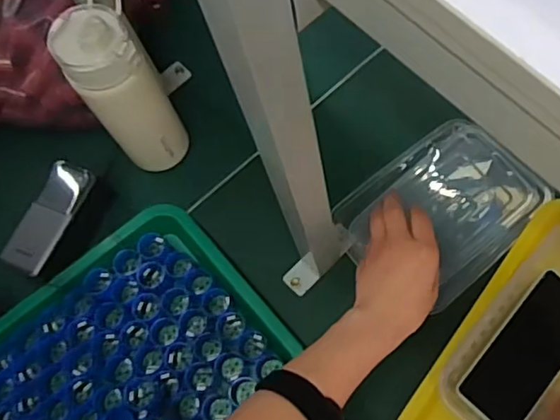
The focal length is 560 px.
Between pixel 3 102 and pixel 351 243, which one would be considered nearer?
pixel 351 243

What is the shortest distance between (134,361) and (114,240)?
0.130 meters

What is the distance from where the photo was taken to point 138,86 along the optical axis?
1.866 ft

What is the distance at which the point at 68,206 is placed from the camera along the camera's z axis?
2.111 feet

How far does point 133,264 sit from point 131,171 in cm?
11.7

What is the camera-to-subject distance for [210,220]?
636mm

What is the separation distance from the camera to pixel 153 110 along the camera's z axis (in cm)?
61.0

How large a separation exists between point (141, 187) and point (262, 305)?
0.211m

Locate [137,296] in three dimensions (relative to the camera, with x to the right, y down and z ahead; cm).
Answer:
(-14.5, 9.3, 60.8)

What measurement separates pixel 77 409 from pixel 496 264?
0.446 meters

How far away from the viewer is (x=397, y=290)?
44.9 centimetres

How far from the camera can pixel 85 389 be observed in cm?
57.8

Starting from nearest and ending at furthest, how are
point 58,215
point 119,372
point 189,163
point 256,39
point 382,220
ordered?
point 256,39 → point 382,220 → point 119,372 → point 58,215 → point 189,163

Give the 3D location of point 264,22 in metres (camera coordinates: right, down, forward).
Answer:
(-0.005, -0.086, 0.275)

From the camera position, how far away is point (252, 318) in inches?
22.89

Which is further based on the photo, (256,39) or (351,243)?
(351,243)

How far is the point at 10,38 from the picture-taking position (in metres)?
0.650

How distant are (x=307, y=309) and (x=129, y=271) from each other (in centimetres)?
19.1

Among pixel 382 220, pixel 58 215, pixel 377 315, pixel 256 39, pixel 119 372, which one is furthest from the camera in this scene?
pixel 58 215

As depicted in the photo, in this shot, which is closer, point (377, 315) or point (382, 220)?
point (377, 315)

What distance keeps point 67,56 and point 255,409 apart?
35.9 centimetres

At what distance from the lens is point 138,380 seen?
559 mm

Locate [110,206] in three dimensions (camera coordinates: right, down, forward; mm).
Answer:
(-185, 0, 670)
